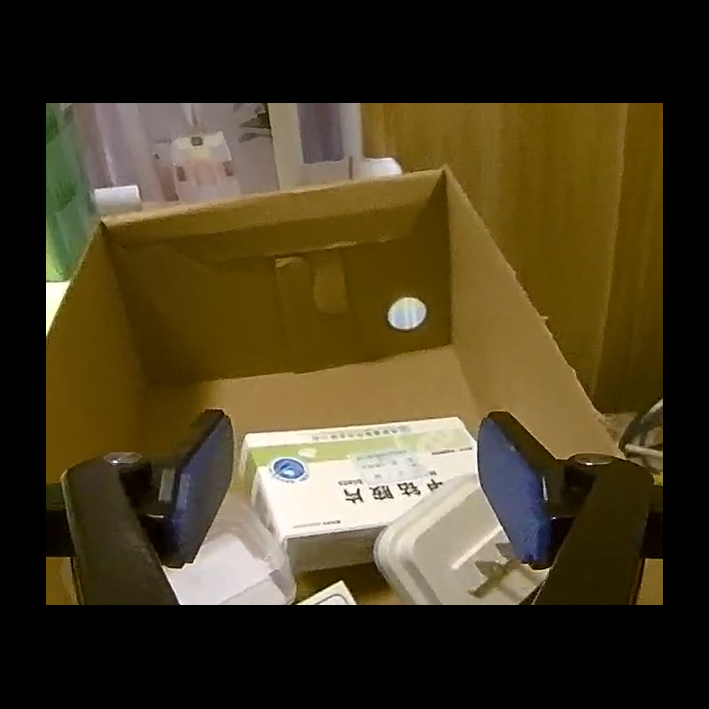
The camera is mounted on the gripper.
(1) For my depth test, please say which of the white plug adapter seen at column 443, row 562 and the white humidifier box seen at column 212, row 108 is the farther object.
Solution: The white humidifier box is farther.
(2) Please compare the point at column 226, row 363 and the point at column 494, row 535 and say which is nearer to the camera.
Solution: The point at column 494, row 535 is the nearer one.
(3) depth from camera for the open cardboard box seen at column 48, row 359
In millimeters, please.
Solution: I'd estimate 298 mm.
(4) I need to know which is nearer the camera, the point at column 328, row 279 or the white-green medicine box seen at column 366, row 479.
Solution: The nearer one is the white-green medicine box seen at column 366, row 479.
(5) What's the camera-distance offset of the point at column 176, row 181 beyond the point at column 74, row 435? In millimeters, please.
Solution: Around 283 mm, I think.
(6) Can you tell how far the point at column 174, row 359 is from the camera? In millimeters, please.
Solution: Estimated at 460 mm.
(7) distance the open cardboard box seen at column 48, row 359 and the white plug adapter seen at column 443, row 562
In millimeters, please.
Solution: About 188 mm.
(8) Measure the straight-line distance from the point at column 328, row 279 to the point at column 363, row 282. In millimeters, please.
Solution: That's roughly 22 mm.
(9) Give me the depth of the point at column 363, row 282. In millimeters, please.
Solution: 439 mm.
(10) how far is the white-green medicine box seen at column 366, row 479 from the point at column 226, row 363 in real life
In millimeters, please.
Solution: About 168 mm, straight-line.
